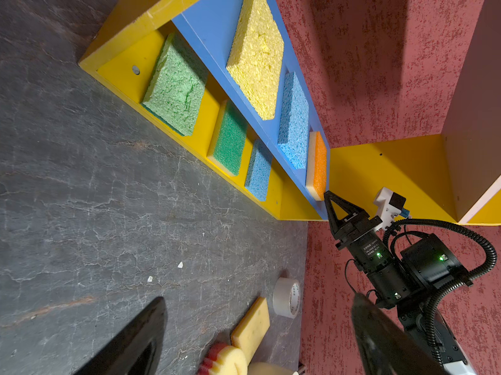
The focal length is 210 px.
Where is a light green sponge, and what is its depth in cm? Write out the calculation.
Position in the image: (177, 85)
Opposite edges: (153, 74), (203, 93)
Span in pixels = √((203 − 153)² + (93 − 74)²) = 53 px
True span ≈ 7.4 cm
Depth = focal length × true span ÷ span in pixels = 210 × 7.4 ÷ 53 = 29.3 cm
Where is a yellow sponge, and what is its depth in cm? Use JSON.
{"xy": [254, 64], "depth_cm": 21.7}
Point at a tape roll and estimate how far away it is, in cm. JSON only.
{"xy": [287, 291], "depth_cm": 56.3}
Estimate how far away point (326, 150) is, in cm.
46.8
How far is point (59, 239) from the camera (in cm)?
19.9
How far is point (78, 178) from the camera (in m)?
0.21
